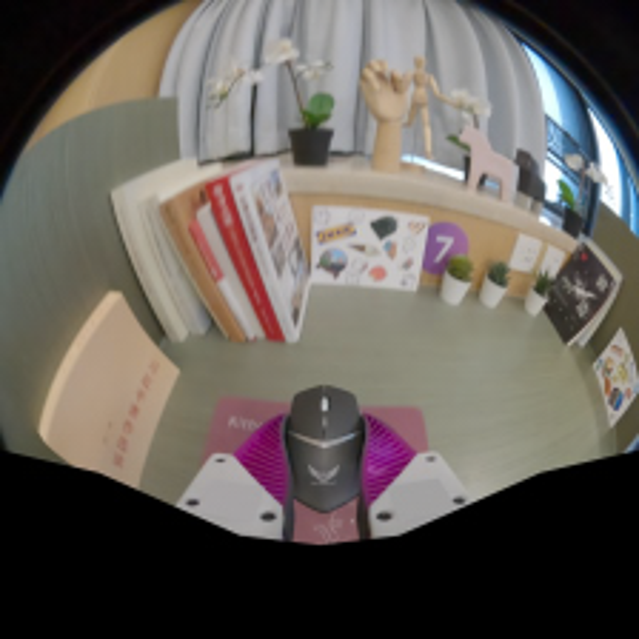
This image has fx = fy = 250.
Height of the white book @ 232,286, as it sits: 20.0 cm
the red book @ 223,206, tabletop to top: 23.4 cm
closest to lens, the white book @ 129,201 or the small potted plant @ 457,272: the white book
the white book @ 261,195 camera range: 27.1 cm
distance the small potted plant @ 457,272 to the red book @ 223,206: 40.8 cm
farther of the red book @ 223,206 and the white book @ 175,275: the white book
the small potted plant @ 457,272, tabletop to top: 8.9 cm
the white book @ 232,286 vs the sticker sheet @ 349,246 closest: the white book
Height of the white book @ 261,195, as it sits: 23.7 cm
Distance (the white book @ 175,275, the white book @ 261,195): 16.2 cm
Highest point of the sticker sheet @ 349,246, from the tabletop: 14.4 cm
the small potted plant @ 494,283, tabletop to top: 9.3 cm
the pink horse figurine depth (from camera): 35.9 cm
